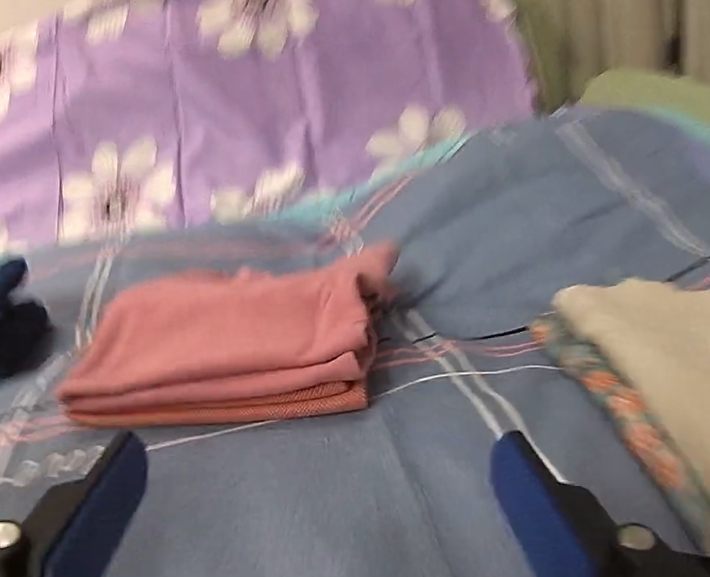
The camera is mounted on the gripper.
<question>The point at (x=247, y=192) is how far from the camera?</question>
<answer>83.5 centimeters</answer>
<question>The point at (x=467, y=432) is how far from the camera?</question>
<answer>24.3 centimeters</answer>
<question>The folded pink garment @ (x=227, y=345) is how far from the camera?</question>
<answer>30.3 centimeters</answer>
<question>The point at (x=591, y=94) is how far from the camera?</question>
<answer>87.1 centimeters</answer>
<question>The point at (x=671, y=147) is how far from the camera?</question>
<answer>50.8 centimeters</answer>
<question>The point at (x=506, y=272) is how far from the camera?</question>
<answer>44.3 centimeters</answer>
